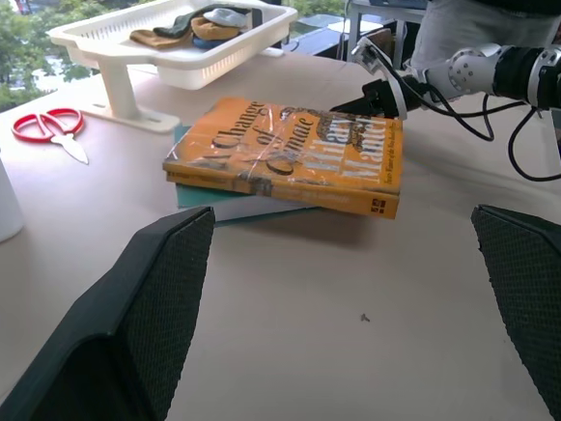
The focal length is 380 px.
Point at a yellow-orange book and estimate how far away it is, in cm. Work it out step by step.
Position in the image: (337, 160)
Opposite edges: (181, 139), (400, 170)
Size in pixels = sqrt((400 - 181)^2 + (170 - 139)^2) = 221 px
Physical size ≈ 22.9 cm
Depth = focal length * physical size / size in pixels = 380 * 22.9 / 221 = 39.4 cm
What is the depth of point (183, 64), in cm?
50.6
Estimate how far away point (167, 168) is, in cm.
37.3
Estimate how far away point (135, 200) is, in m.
0.404
